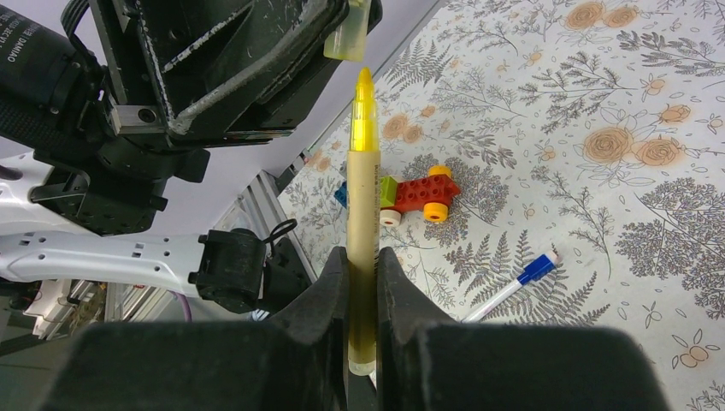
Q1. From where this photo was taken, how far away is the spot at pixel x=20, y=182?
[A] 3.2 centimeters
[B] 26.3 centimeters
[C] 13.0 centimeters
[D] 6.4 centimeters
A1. B

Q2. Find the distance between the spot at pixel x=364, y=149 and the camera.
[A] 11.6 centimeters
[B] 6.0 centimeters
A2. A

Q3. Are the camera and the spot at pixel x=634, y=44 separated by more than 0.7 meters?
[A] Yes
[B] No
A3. B

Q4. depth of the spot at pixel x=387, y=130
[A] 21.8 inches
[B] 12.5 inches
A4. A

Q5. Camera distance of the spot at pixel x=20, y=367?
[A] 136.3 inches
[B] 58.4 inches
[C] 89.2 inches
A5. C

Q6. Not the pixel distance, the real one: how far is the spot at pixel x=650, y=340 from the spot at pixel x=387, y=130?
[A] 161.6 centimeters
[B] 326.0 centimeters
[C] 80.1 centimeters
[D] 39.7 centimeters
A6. D

